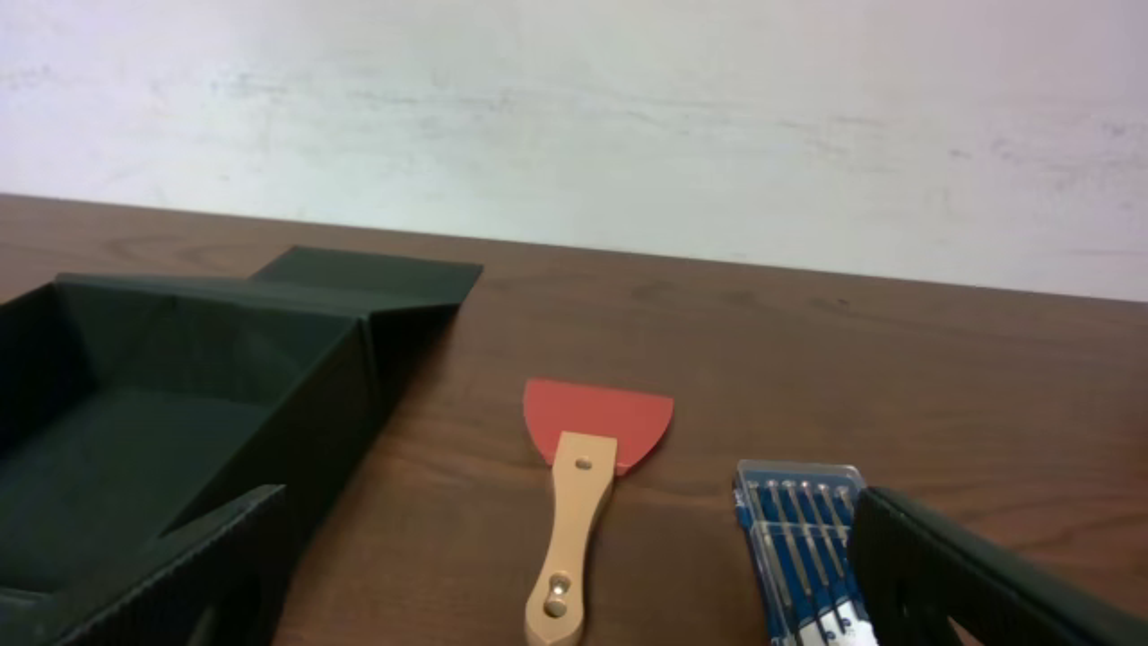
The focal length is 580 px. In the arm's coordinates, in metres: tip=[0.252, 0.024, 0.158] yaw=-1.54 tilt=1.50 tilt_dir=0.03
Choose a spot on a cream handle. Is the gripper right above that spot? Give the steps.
Cream handle: at (580, 472)
Where the gripper would land: below the image
Error right in the image ≈ 0.008 m
Error up in the image ≈ 0.173 m
Image right, in the arm's axes = (cos(yaw), sin(yaw)) = (cos(-1.54), sin(-1.54)) = (0.031, -1.000)
Image up, in the arm's axes = (-sin(yaw), cos(yaw)) = (1.000, 0.031)
Move = error right * image right + error up * image up = 0.008 * (0.031, -1.000) + 0.173 * (1.000, 0.031) = (0.173, -0.003) m
New position = tip + move = (0.252, 0.024) + (0.173, -0.003) = (0.425, 0.021) m
Distance to move = sqrt(0.173^2 + (-0.003)^2) = 0.173 m
Lined up (within 0.02 m)? 0.173 >= 0.02, so no
